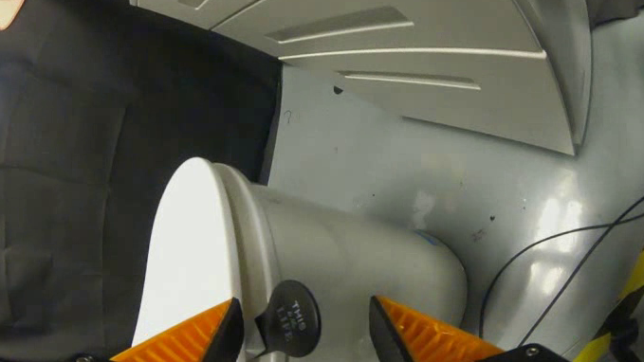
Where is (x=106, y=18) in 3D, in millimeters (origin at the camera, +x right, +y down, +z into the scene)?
(-706, -614, 704)

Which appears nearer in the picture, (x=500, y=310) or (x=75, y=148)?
(x=500, y=310)

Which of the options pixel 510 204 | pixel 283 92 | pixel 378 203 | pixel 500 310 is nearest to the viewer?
pixel 500 310

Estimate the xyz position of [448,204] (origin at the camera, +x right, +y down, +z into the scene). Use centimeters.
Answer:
(23.9, 5.1, 55.5)

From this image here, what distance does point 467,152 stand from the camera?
1.780ft

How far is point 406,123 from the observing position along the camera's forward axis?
667mm

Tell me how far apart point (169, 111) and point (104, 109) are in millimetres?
224

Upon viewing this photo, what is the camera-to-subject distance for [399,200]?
642mm

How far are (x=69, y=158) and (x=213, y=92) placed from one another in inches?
22.36

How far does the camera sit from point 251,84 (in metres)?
1.133

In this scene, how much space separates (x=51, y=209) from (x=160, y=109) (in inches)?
20.64

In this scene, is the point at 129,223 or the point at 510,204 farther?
the point at 129,223

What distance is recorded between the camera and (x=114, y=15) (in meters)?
0.719

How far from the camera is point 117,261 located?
0.831 m

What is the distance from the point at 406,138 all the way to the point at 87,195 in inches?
36.37

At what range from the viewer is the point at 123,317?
0.835 meters

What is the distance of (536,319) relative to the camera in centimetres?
32.8

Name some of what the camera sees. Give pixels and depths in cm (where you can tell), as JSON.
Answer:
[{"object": "round black tag", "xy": [290, 317]}, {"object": "glossy grey floor", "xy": [508, 190], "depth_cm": 46.2}, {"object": "black cloth wall", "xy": [72, 180], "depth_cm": 72.1}, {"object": "white toilet", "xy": [357, 265]}]
